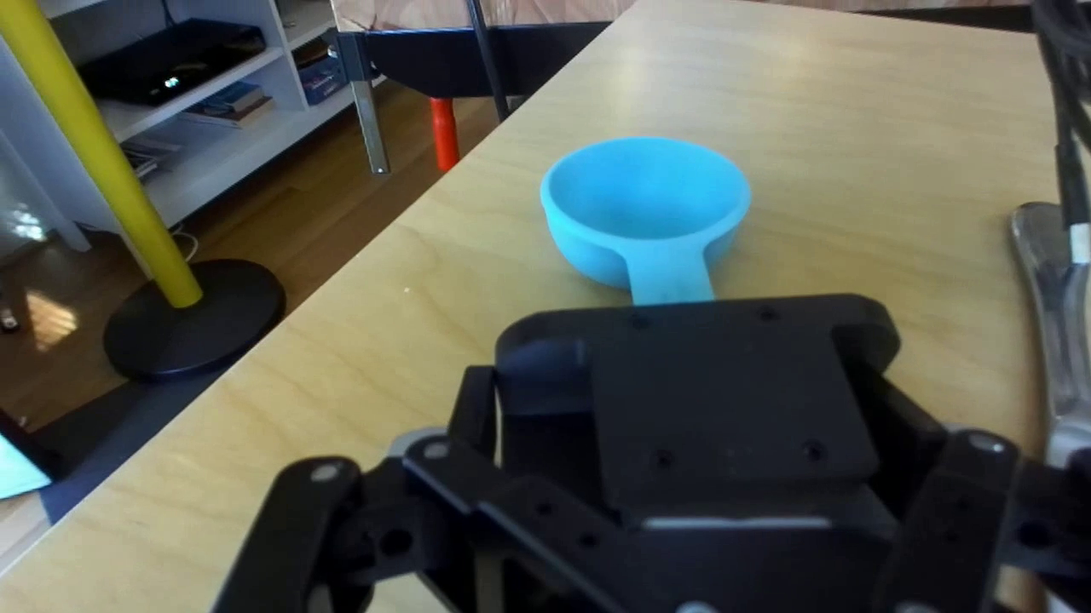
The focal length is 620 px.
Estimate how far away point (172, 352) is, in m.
1.189
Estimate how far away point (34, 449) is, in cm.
99.9
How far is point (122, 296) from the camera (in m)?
1.366
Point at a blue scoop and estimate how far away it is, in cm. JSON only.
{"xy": [645, 197], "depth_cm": 23.6}
